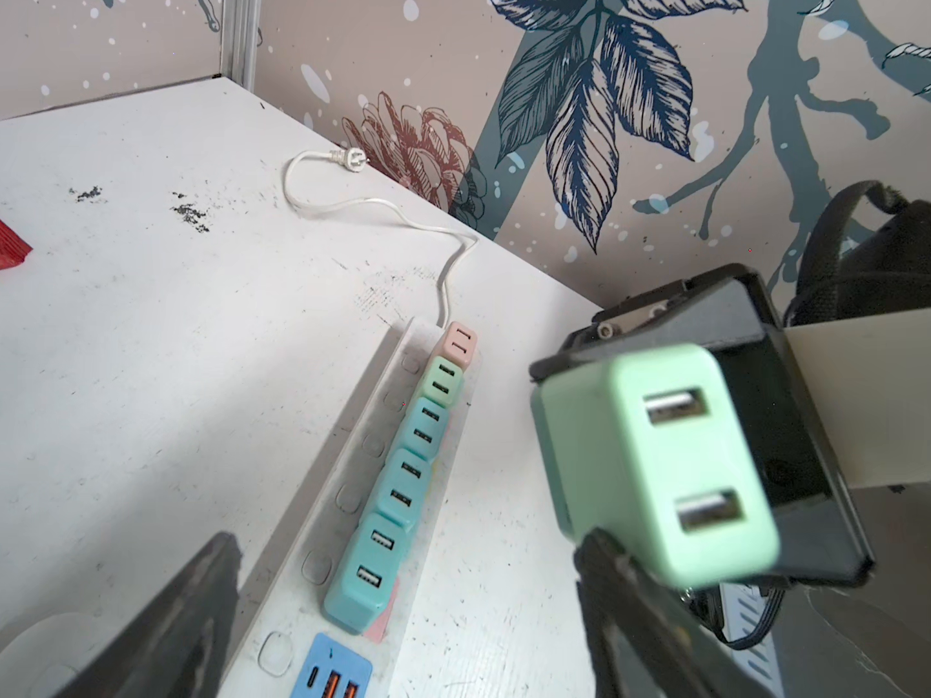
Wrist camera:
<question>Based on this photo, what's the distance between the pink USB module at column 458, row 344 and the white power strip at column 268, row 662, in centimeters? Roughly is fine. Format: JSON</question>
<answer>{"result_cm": 22}</answer>
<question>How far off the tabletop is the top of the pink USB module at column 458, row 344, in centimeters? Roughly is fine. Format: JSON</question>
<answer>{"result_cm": 8}</answer>
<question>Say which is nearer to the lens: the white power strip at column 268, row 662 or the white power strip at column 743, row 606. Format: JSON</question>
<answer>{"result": "white power strip at column 268, row 662"}</answer>
